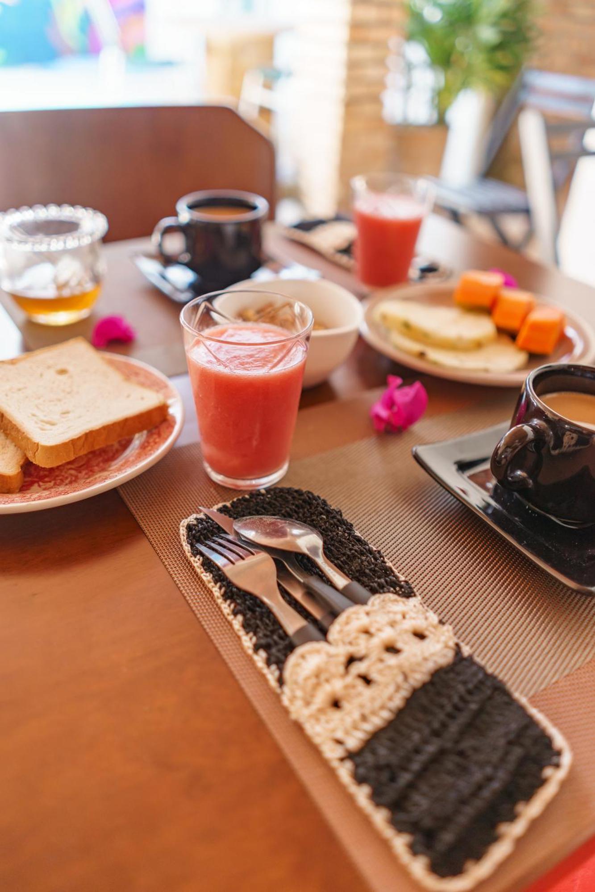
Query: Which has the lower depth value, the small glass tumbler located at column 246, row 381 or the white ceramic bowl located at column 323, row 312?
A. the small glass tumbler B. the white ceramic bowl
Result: A
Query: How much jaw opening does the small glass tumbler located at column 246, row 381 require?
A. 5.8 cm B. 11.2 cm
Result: A
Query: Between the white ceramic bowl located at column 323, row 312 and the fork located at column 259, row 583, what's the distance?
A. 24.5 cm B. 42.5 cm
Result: A
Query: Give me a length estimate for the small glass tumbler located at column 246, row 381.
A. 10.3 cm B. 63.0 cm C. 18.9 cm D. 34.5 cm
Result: A
